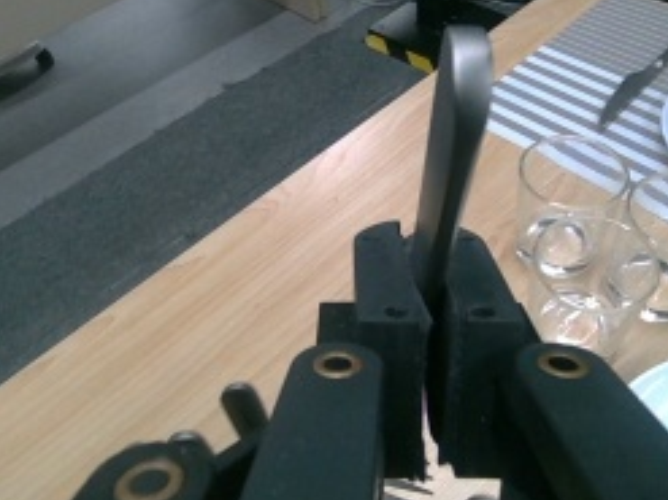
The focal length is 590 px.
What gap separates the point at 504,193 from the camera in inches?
19.68

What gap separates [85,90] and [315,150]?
766 mm

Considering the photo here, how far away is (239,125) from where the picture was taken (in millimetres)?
1540

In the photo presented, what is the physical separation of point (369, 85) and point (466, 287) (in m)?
1.57

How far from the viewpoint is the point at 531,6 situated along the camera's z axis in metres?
0.68

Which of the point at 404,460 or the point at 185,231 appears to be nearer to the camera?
the point at 404,460

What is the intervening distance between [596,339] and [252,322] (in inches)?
9.60

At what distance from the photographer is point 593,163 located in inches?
16.35

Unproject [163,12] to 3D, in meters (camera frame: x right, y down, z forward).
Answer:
(-0.568, -0.796, 1.949)

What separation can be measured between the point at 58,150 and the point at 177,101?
0.34 meters

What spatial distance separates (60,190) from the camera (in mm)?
1466

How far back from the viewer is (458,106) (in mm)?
67

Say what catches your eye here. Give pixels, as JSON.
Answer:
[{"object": "grey metal handle", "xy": [450, 144]}]

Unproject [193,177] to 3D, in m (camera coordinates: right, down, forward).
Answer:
(-0.342, -0.179, 1.438)

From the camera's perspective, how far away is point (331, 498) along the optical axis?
0.05 meters

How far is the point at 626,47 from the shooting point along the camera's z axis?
608mm

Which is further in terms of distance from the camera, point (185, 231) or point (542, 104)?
point (185, 231)
